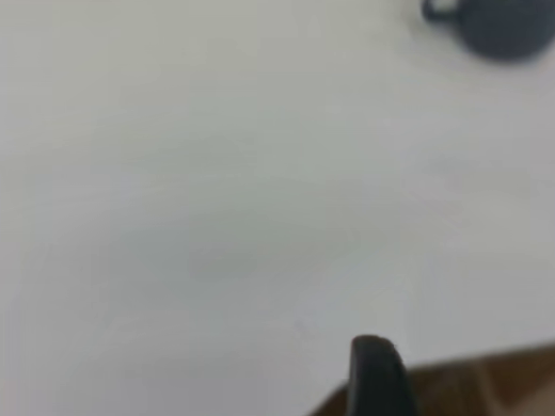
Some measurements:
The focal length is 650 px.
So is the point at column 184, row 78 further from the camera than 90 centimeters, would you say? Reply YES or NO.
NO

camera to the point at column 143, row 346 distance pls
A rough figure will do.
46 centimeters

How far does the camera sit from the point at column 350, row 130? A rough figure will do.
55 centimeters

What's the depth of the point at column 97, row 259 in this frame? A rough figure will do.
49 centimeters

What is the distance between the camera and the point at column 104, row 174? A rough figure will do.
52 centimeters

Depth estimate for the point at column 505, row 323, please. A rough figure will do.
48 centimeters

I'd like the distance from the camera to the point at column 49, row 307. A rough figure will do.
47 centimeters

